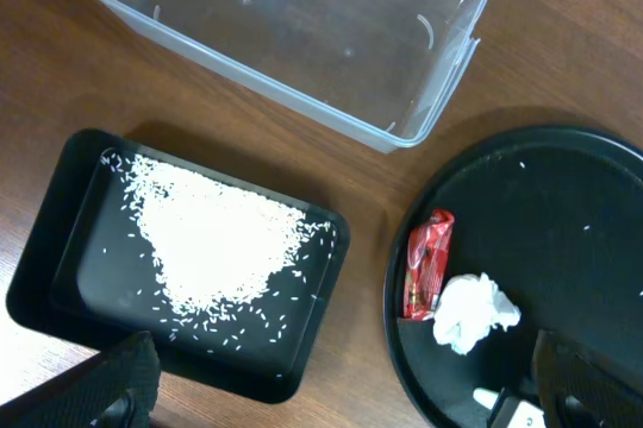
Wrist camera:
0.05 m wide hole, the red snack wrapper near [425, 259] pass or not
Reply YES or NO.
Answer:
YES.
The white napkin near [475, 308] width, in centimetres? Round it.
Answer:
8 cm.
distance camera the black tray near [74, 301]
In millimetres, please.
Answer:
372 mm.
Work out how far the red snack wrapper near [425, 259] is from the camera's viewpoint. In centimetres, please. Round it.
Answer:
38 cm.
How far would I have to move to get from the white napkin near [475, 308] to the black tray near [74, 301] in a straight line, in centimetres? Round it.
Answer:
39 cm.
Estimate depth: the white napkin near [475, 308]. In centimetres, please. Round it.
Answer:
37 cm.
